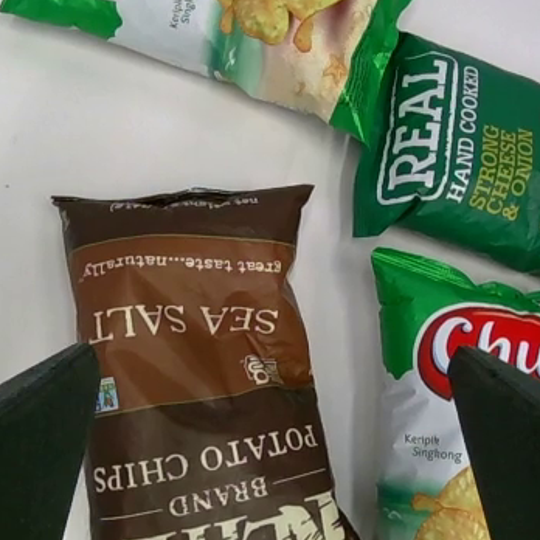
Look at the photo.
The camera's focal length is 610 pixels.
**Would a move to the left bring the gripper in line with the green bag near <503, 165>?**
no

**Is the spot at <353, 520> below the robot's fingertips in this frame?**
yes

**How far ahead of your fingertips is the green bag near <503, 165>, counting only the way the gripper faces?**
about 25.8 cm

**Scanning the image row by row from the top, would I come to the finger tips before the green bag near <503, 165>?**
no

